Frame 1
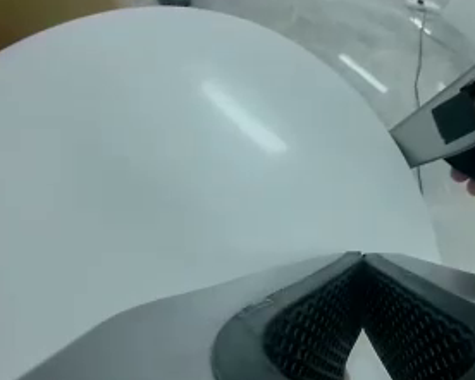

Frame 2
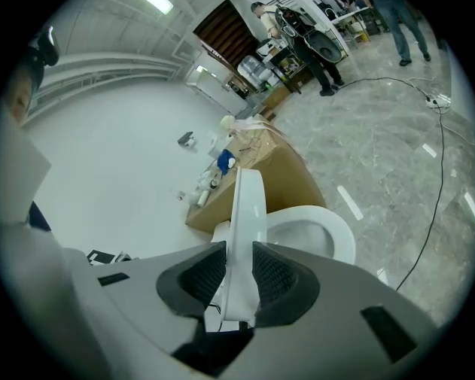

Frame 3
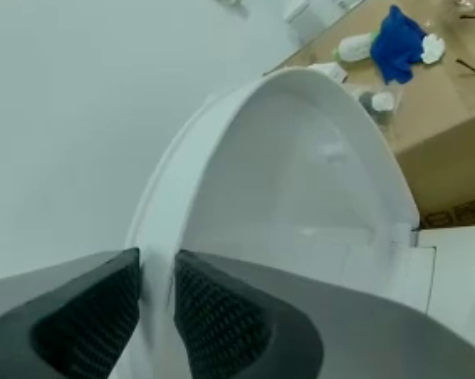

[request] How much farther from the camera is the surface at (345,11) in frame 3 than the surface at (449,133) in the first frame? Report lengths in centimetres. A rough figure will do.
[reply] 123 centimetres.
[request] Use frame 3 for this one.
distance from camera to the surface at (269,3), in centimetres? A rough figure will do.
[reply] 122 centimetres.
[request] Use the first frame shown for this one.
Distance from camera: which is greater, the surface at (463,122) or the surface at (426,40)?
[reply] The surface at (426,40).
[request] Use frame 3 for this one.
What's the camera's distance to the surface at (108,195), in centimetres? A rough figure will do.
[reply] 51 centimetres.
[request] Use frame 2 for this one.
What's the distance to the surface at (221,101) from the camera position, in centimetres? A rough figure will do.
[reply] 339 centimetres.
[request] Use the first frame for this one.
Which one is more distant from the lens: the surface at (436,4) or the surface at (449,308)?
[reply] The surface at (436,4).
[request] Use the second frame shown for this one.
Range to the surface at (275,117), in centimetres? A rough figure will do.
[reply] 201 centimetres.
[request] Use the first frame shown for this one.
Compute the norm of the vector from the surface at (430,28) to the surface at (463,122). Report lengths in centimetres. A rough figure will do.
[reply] 141 centimetres.
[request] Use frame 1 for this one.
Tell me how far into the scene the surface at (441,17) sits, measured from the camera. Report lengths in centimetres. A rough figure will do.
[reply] 93 centimetres.
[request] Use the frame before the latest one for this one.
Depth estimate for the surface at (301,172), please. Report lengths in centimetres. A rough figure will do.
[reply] 45 centimetres.
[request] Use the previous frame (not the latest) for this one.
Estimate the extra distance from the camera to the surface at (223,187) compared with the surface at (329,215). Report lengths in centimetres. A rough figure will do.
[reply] 24 centimetres.
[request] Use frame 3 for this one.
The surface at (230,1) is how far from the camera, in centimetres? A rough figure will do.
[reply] 96 centimetres.
